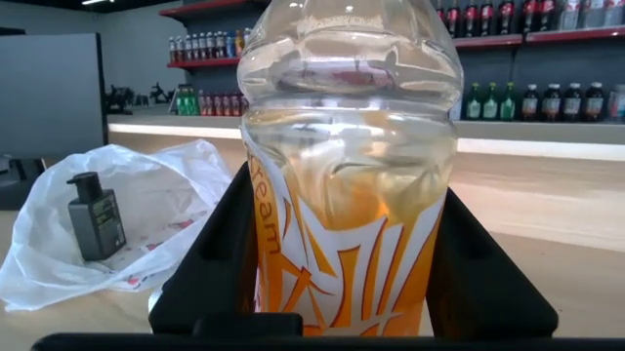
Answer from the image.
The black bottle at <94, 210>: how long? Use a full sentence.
At its longest, the black bottle at <94, 210> measures roughly 147 millimeters.
